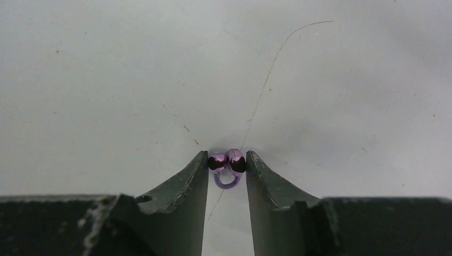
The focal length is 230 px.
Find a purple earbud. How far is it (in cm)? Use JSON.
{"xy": [231, 159], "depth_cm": 14.8}
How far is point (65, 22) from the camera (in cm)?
11.6
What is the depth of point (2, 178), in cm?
12.1
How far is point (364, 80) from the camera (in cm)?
18.0
